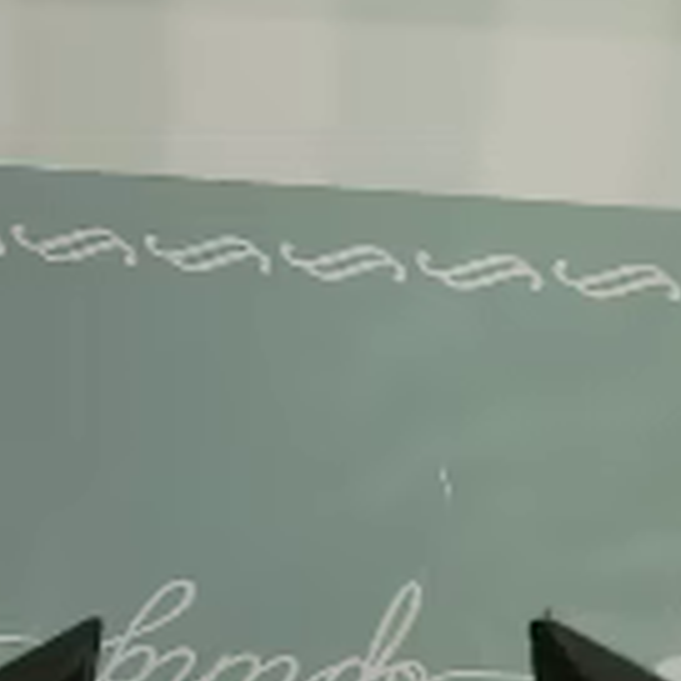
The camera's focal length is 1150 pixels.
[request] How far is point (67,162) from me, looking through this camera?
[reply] Roughly 31.6 cm.
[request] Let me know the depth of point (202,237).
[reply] I'd say 31.8 cm.
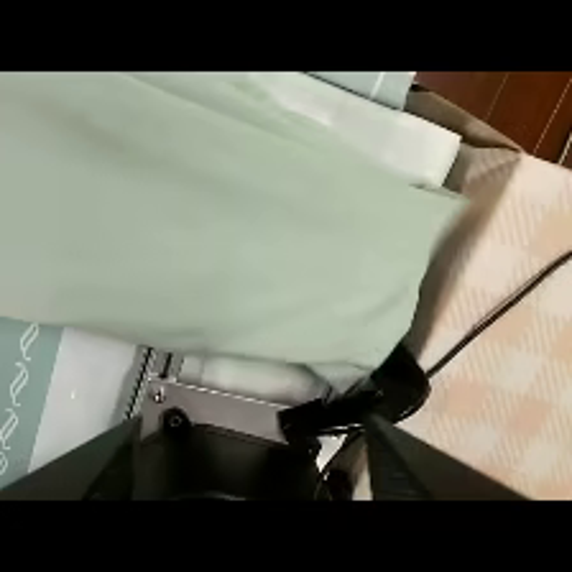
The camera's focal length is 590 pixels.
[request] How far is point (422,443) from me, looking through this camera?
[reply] Roughly 17.0 cm.
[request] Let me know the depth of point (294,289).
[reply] I'd say 41.9 cm.
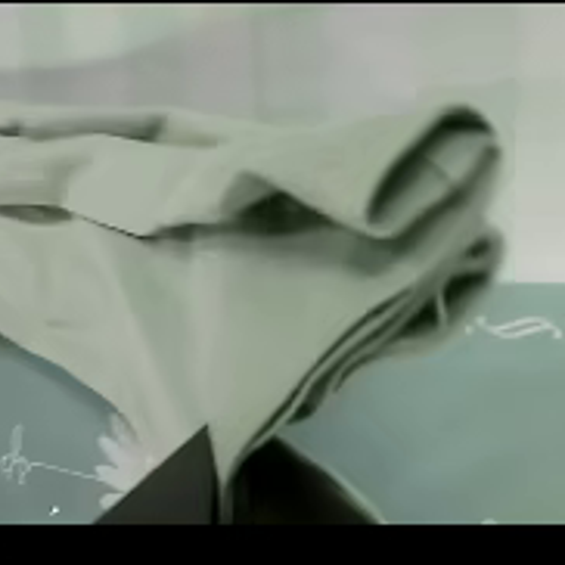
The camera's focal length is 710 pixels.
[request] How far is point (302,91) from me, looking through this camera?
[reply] Roughly 34.0 cm.
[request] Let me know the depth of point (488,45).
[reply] I'd say 29.4 cm.
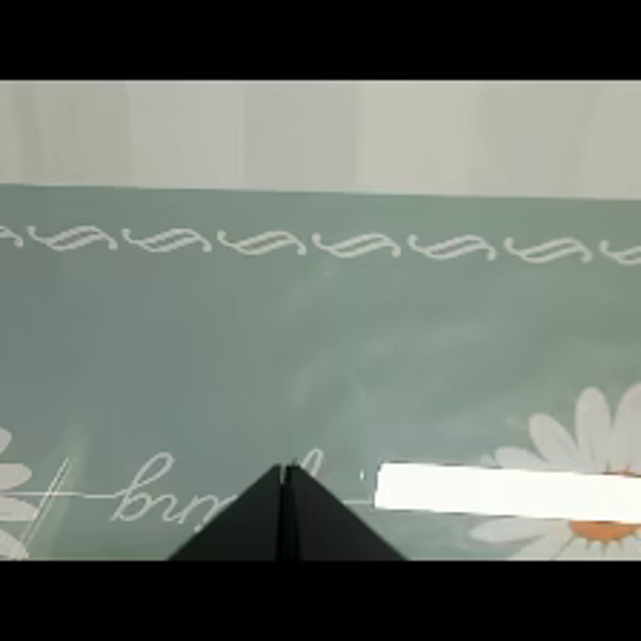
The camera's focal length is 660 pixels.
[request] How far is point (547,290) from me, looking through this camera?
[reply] Roughly 26.4 cm.
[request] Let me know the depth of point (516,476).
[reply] I'd say 29.4 cm.
